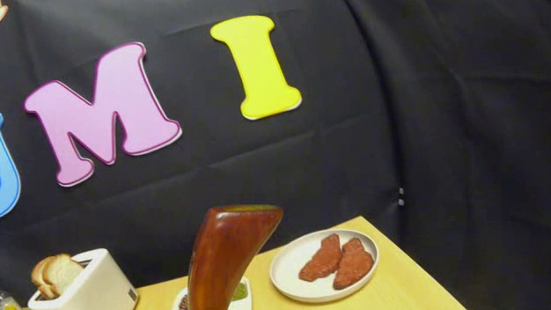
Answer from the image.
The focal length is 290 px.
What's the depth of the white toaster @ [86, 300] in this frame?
342 millimetres
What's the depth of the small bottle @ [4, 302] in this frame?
358 millimetres
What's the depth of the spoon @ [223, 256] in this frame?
100 millimetres
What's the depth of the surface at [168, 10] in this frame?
592 millimetres
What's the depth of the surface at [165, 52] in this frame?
602 millimetres
